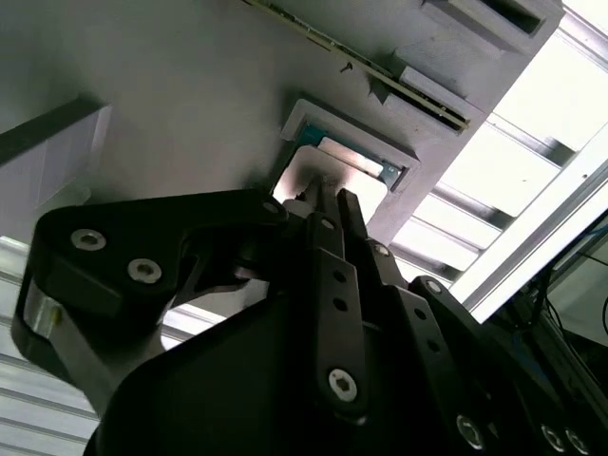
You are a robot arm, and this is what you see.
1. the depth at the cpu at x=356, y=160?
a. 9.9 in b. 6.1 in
b.
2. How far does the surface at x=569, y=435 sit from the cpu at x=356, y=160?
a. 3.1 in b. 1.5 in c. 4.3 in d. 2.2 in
c.
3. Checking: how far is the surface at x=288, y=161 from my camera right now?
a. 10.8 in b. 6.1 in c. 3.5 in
b.
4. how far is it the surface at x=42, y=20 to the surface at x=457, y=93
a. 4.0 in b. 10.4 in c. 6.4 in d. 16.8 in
c.
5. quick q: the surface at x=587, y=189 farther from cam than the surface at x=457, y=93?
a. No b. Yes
b.
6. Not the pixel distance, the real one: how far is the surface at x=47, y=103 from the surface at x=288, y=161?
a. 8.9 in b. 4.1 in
b.
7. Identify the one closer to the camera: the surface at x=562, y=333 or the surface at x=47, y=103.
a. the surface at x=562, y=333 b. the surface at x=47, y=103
b.
